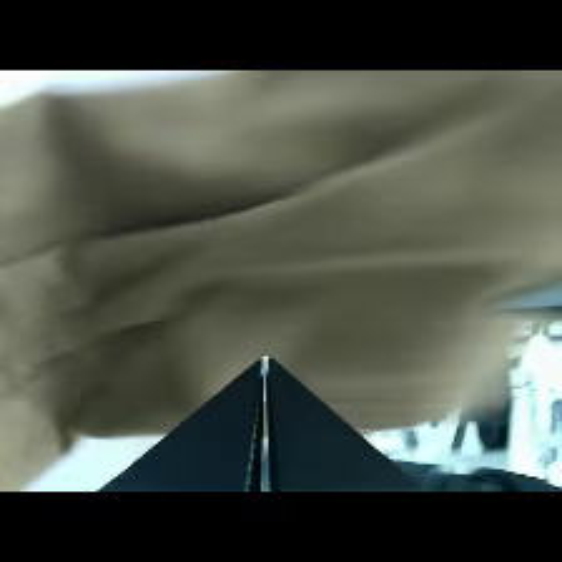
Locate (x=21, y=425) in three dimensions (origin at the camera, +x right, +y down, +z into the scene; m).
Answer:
(-0.140, 0.079, 0.351)

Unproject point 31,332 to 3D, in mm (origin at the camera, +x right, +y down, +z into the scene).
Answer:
(-135, 25, 354)

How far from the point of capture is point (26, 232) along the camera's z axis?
1.136 feet

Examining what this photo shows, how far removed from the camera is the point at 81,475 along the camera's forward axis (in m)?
0.380

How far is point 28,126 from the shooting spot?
331 mm

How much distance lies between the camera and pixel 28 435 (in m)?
0.355

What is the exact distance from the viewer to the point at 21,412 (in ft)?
1.153

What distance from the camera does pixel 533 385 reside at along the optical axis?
1.632 meters

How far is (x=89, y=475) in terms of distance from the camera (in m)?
0.383

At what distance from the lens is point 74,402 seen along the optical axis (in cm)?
37.3

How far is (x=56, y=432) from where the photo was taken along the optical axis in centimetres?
36.8
